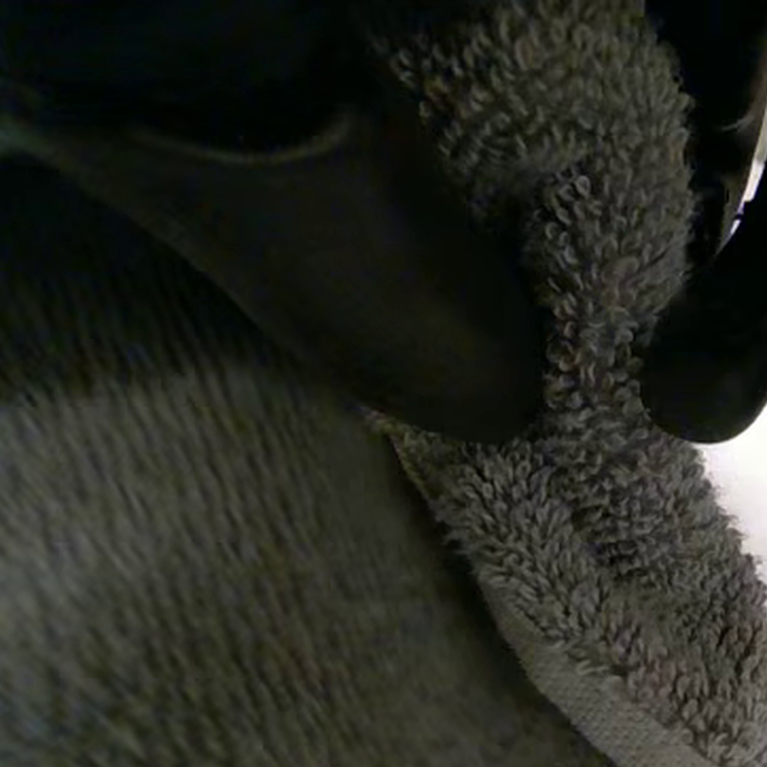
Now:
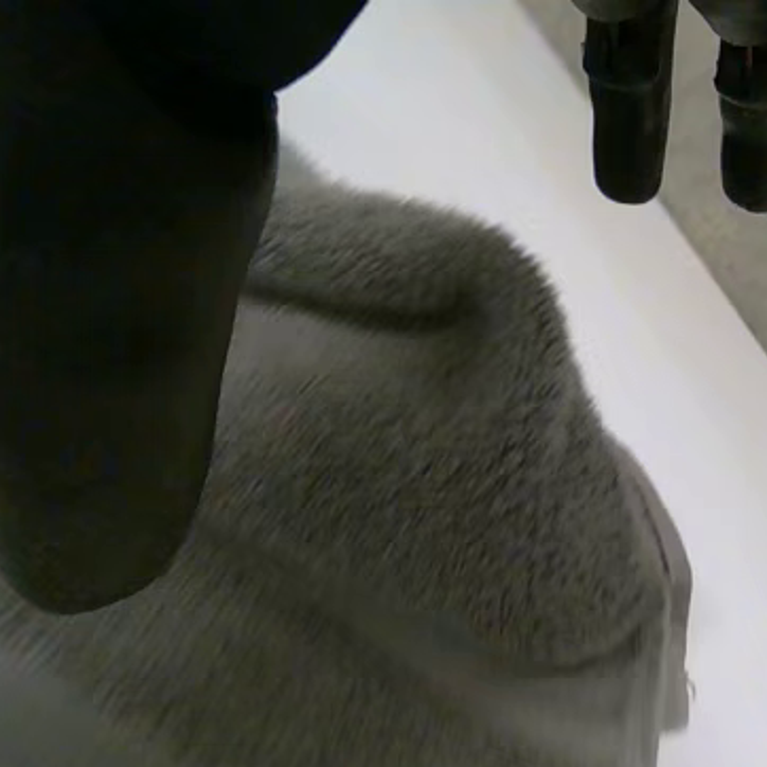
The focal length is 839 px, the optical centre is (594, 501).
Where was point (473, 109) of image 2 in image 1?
out of view
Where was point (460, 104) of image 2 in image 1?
out of view
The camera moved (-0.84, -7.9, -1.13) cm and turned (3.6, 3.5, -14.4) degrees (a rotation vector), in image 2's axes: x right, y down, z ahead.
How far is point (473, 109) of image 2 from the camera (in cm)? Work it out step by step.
In image 1: out of view, so can't triangulate
Depth: about 51.4 cm
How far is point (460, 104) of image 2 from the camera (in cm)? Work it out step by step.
In image 1: out of view, so can't triangulate
Depth: about 50.5 cm
